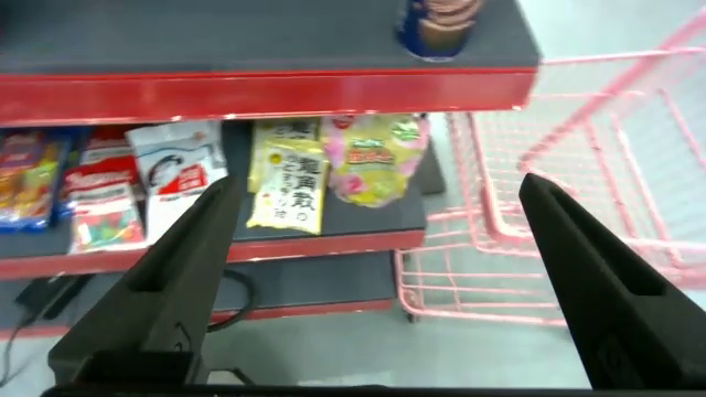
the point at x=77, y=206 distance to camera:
0.634m
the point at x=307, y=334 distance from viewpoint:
1.051m
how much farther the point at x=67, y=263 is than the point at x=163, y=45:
0.346m
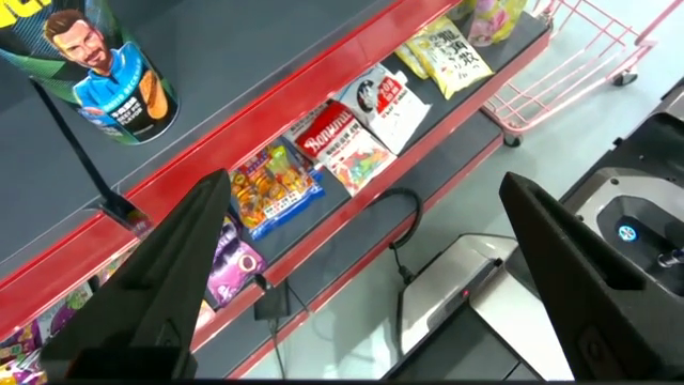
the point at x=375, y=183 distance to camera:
0.722m
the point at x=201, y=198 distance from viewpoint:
0.104m
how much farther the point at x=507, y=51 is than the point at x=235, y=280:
0.173m
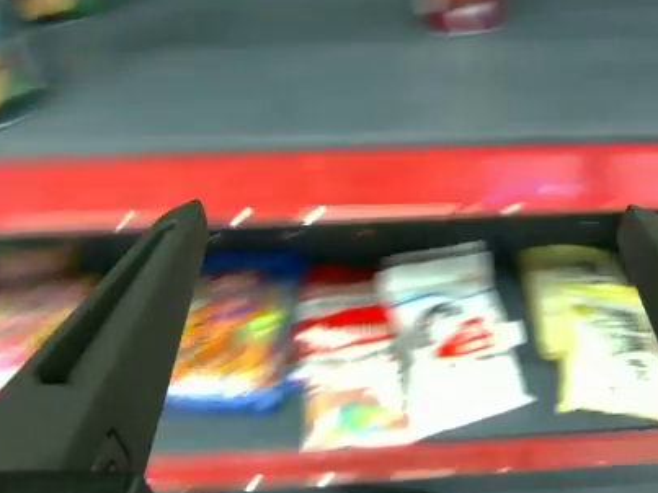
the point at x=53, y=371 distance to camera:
0.086m
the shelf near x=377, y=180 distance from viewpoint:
0.321m
